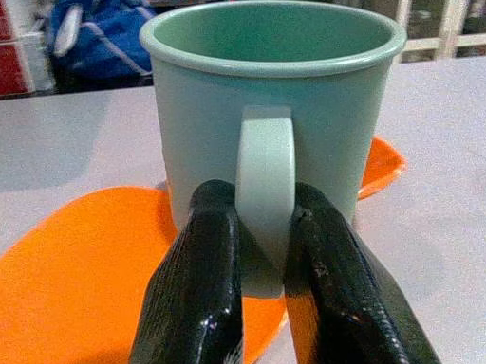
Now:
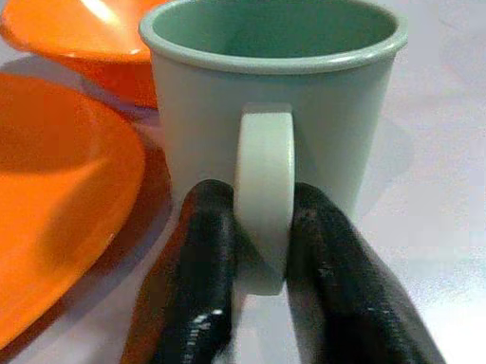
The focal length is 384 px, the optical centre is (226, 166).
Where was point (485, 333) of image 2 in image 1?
out of view
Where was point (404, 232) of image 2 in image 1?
[458, 313]
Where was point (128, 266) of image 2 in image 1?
hidden
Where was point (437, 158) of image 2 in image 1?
[475, 265]
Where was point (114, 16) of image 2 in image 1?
hidden
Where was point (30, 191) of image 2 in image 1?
hidden
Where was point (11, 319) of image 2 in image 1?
[254, 349]
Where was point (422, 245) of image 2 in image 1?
[471, 321]
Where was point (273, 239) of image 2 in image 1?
moved
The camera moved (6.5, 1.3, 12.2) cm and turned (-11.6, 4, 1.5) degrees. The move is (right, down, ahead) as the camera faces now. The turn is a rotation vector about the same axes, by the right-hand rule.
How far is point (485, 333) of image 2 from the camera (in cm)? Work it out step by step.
In image 1: out of view, so can't triangulate
Depth by eye ≈ 11.8 cm
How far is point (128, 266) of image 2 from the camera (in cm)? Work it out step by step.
In image 1: hidden, so can't triangulate
Depth by eye ≈ 13.9 cm
